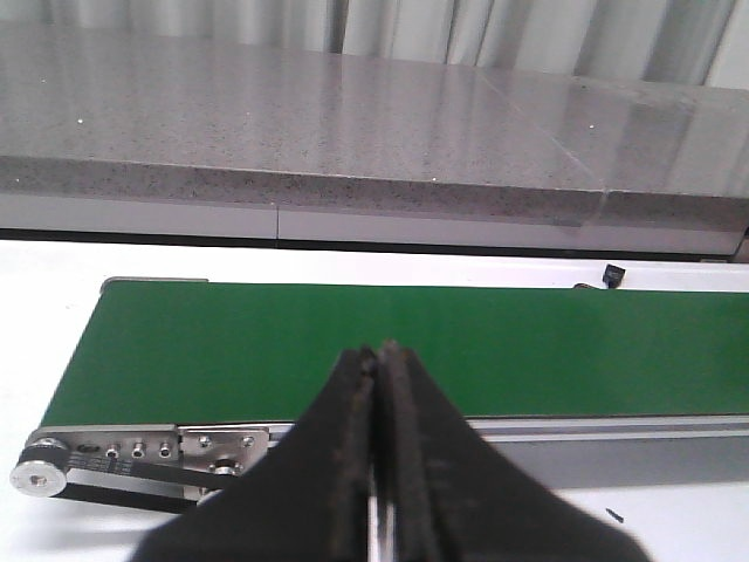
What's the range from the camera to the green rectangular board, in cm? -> 38.7 centimetres
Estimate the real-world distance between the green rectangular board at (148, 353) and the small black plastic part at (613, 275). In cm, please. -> 51.4 centimetres
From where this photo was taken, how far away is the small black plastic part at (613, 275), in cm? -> 66.8 centimetres
